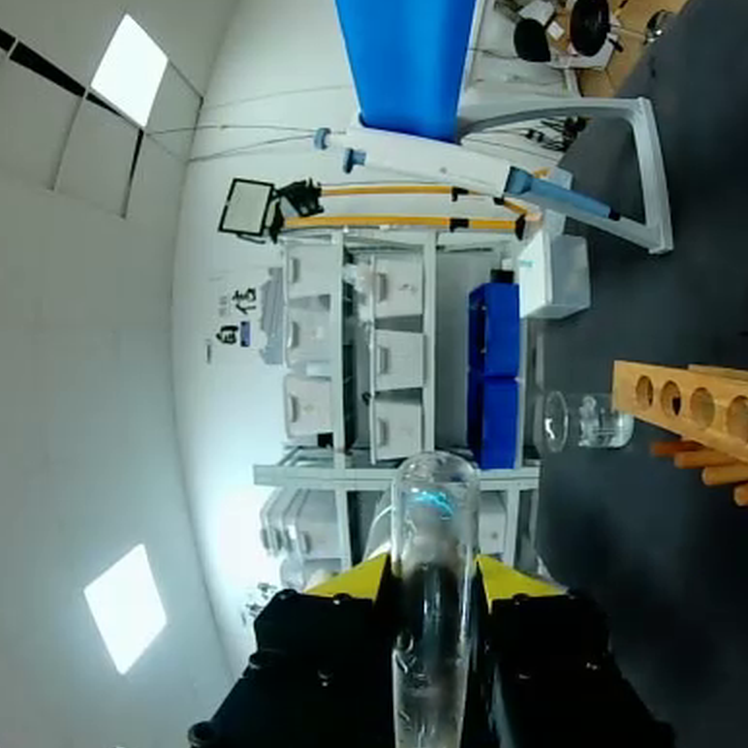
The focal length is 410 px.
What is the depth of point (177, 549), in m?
2.284
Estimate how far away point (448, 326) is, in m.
2.334
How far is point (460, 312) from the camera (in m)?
2.322
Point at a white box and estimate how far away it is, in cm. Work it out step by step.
Location: (398, 353)
Edges: (396, 333), (399, 389)
Size in pixels = sqrt((399 - 396)^2 + (389 - 333)^2) = 56 px
Physical size ≈ 24.3 cm
Depth = focal length * physical size / size in pixels = 410 * 24.3 / 56 = 177.9 cm
